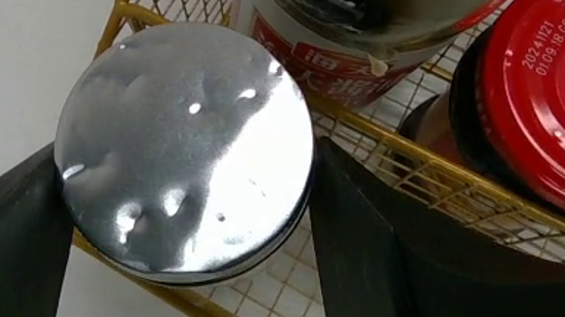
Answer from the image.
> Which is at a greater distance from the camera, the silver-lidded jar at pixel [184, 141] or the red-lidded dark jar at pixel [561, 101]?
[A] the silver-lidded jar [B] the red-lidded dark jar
B
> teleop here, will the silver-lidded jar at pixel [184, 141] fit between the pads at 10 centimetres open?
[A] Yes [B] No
A
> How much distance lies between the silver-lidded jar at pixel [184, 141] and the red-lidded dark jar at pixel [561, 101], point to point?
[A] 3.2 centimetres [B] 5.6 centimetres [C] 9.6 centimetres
C
